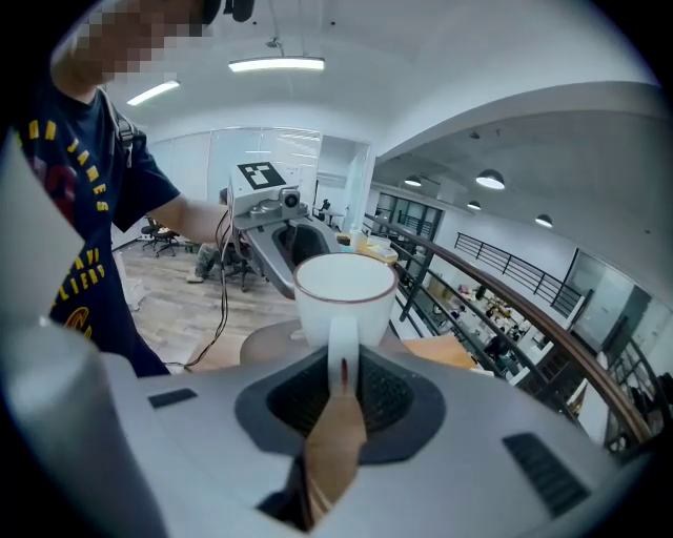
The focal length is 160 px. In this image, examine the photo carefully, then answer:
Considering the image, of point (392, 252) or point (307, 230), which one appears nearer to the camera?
point (307, 230)

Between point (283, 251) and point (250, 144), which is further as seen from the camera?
point (250, 144)

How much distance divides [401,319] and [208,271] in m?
2.74

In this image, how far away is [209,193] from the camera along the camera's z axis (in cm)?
257.1

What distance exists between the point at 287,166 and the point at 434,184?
15.643ft

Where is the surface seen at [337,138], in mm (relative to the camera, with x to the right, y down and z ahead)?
(-127, -2431, 2496)

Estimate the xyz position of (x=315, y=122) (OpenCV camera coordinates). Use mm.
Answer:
(-514, -2681, 2302)

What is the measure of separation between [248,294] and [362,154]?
3278 mm

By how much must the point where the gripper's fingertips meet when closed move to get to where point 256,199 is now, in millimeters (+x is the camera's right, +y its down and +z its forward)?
(-96, -133, 58)

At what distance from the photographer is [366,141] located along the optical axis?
250.5 centimetres

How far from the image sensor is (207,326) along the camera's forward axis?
1216 millimetres

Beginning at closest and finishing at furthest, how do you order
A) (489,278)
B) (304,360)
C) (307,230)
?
1. (304,360)
2. (307,230)
3. (489,278)

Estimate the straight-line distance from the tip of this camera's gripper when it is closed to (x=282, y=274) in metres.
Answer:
0.08

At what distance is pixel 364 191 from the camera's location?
2.96 meters

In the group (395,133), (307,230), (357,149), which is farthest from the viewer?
(357,149)

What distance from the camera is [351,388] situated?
0.297ft

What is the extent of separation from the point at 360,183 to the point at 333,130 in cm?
114.0

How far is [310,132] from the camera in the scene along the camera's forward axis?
2375 mm

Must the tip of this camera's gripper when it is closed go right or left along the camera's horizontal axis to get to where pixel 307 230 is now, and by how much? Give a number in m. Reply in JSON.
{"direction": "left", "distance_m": 0.041}

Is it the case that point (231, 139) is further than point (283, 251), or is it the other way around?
point (231, 139)

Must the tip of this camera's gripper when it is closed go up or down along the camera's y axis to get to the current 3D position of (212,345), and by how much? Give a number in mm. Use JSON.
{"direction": "down", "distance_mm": 197}

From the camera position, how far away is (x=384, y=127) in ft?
7.79

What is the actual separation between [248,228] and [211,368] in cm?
45.4

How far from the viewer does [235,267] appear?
6.618 feet

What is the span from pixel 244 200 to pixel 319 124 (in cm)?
337.7

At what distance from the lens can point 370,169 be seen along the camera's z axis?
2.77 metres

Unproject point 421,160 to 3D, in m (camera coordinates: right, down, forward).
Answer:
(2.662, -3.682, 4.522)
